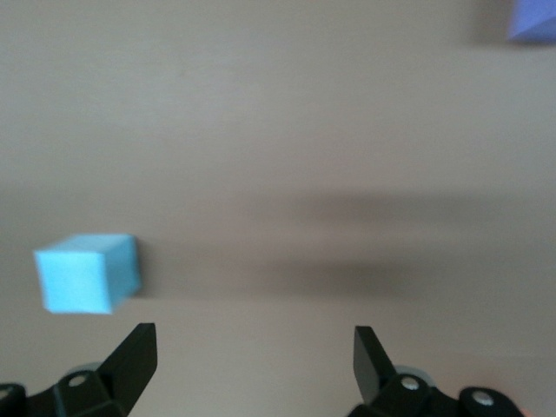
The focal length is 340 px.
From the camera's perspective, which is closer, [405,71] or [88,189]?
[405,71]

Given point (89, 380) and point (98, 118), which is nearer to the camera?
point (89, 380)

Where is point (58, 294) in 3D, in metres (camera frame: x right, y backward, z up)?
(-0.209, -0.314, -0.080)

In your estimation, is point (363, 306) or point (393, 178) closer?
point (393, 178)

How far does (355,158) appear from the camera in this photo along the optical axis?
333 millimetres

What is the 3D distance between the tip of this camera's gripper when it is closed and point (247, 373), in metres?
0.26

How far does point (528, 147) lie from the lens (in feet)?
1.06

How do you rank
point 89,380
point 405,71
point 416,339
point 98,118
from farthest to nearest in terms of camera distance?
point 416,339 > point 98,118 > point 405,71 > point 89,380

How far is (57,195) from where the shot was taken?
13.97 inches

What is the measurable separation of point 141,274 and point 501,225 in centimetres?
38.4

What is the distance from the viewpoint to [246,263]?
36.0 cm

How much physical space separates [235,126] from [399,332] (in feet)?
0.92

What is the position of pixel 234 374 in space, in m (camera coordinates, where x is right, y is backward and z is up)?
(-0.054, -0.389, -0.192)

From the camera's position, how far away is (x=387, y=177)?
0.34 meters

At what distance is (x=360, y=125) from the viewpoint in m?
0.33

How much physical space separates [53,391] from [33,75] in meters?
0.34

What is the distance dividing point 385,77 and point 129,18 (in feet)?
0.82

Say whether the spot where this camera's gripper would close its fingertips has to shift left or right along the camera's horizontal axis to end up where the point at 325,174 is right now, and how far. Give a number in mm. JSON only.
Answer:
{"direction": "right", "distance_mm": 56}

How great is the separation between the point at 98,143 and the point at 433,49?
0.34m

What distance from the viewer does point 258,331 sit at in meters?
0.38

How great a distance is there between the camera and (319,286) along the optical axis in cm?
36.2

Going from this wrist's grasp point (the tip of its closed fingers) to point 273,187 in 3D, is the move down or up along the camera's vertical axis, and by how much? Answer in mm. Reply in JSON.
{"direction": "up", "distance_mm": 83}

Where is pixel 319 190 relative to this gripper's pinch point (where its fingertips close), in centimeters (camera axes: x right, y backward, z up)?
(5.0, -17.7, 7.9)

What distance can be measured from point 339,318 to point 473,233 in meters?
0.17

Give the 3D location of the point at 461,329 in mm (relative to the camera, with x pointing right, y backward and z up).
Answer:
(199, -365, -131)

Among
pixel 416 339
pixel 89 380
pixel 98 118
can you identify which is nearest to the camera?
pixel 89 380

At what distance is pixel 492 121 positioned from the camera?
0.32 metres
